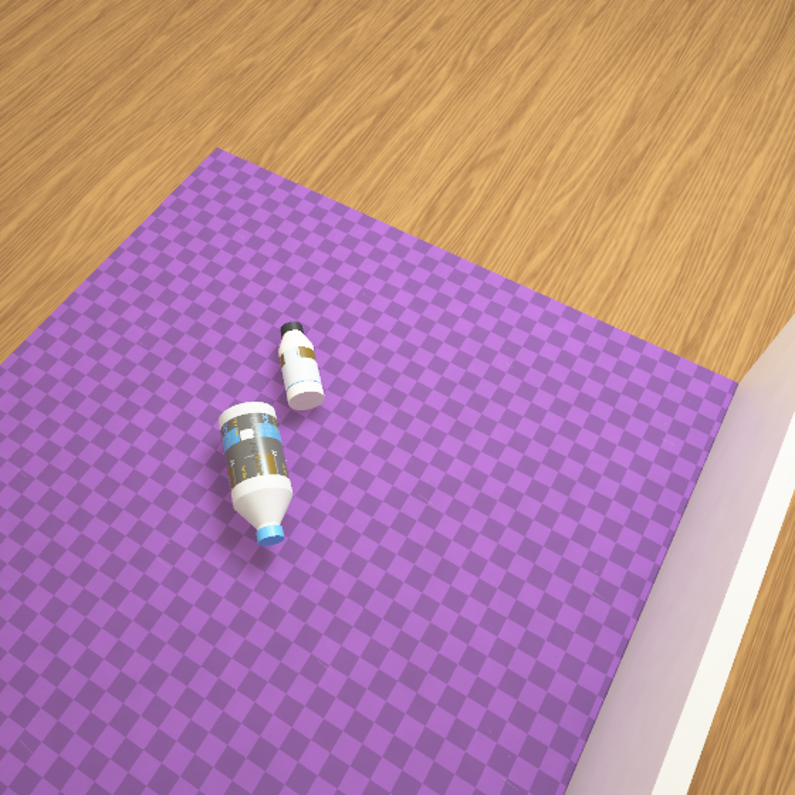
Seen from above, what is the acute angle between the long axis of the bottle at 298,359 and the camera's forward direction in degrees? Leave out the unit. 14
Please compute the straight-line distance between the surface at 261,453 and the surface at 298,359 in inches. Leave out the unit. 5.7
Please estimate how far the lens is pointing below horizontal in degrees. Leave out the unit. 61
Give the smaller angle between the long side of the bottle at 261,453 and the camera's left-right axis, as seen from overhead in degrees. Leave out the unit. 75
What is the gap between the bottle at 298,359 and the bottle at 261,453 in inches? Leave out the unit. 0.8
